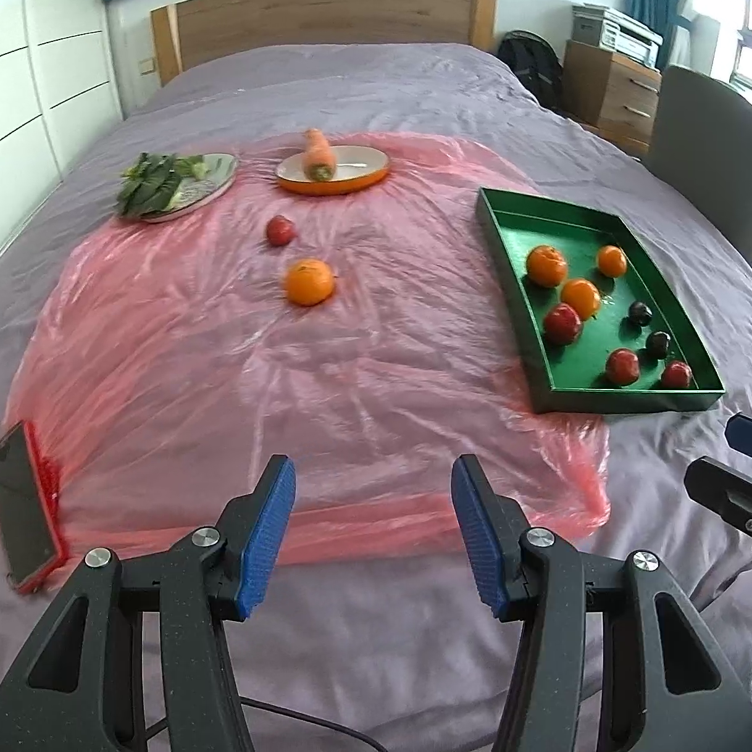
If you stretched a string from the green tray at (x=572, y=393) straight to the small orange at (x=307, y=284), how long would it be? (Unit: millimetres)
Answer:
about 237 mm
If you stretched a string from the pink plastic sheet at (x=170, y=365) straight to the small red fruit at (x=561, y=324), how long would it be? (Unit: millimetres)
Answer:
about 333 mm
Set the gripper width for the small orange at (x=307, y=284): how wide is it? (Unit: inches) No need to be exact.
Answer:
about 2 in
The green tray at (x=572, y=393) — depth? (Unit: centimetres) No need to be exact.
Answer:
about 25 cm
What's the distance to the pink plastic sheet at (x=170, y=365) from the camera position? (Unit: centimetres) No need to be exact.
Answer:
about 29 cm
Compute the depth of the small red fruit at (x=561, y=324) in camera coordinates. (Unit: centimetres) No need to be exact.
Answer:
about 29 cm
